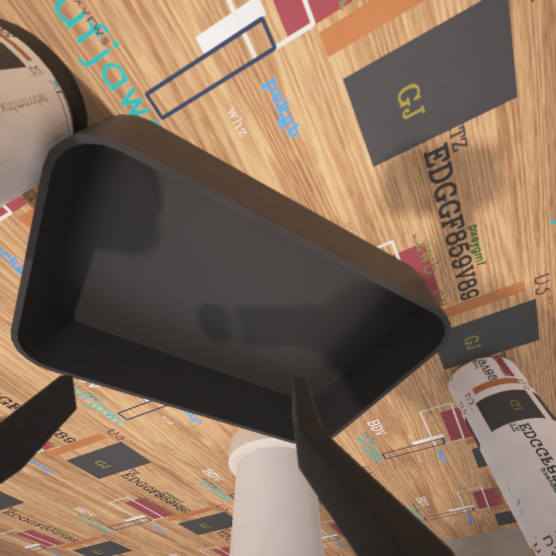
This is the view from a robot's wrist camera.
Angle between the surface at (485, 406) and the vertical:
0°
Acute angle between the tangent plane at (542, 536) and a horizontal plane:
90°
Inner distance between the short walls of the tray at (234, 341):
0.211 metres
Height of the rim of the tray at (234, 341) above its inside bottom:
0.038 metres
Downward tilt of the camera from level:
55°
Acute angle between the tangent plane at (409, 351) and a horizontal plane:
90°
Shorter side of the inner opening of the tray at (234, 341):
0.143 metres
